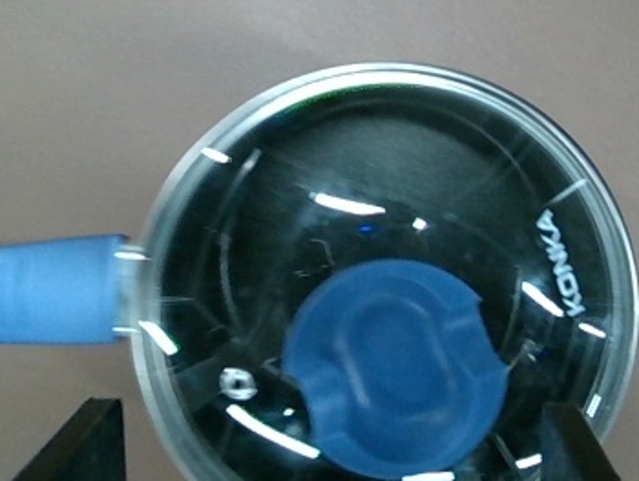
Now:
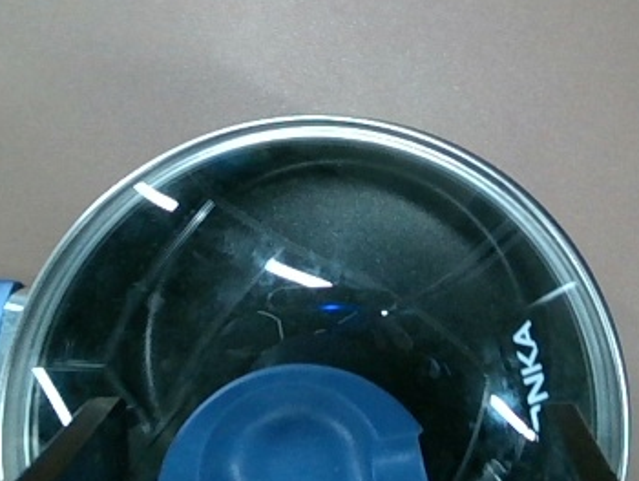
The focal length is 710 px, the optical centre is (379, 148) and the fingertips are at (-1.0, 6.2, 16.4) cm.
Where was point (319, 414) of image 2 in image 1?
[398, 298]
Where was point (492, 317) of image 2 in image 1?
[514, 216]
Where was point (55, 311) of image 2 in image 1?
[165, 254]
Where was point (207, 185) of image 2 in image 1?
[257, 137]
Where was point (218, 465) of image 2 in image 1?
[327, 344]
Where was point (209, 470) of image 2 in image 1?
[321, 348]
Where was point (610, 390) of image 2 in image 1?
[620, 260]
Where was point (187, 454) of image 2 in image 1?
[303, 338]
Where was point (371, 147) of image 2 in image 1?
[399, 86]
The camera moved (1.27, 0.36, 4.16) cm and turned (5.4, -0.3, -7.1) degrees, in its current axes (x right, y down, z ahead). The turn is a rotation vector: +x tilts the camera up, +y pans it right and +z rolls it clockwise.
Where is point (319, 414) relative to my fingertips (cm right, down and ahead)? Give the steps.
Match in image 1: (398, 298)
Lens distortion: small
Without the rotation = (398, 298) rotated by (-5.4, 0.3, 7.1) degrees = (379, 371)
Shift in x = 379 - 319 = 60 px
Pixels from centre = 379 - 379 = 0 px
Depth = (focal length × move right - pixels from centre × move ahead) / shift = (710 × 1.27 - 0 × 4.16) / 60 = (901.7 - 0) / 60 = 901.7 / 60 = 15.0 cm
Right of the camera = (x - centre x) × depth / focal length = (319 - 379) × 15.0 / 710 = -1.3 cm
Down from the camera = (y - centre y) × depth / focal length = (414 - 148) × 15.0 / 710 = 5.6 cm
Offset = (right, down, depth) - fingertips = (-1.3, 5.6, 15.0) - (-1.0, 6.2, 16.4) = (-0.3, -0.6, -1.4) cm
Would the fingertips close on that exact spot? yes
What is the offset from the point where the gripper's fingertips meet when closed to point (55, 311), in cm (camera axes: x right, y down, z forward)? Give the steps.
Match in image 1: (165, 254)
Lens distortion: small
Without the rotation = (165, 254) rotated by (-5.4, 0.3, 7.1) degrees = (150, 295)
Shift in x = 150 - 55 = 95 px
Pixels from centre = 150 - 379 = -229 px
Depth = (focal length × move right - pixels from centre × move ahead) / shift = (710 × 1.27 - (-229) × 4.16) / 95 = (901.7 - (-952.64)) / 95 = 1854.34 / 95 = 19.5 cm
Right of the camera = (x - centre x) × depth / focal length = (55 - 379) × 19.5 / 710 = -8.9 cm
Down from the camera = (y - centre y) × depth / focal length = (311 - 148) × 19.5 / 710 = 4.5 cm
Offset = (right, down, depth) - fingertips = (-8.9, 4.5, 19.5) - (-1.0, 6.2, 16.4) = (-7.9, -1.7, 3.1) cm
Would the fingertips close on that exact spot? no
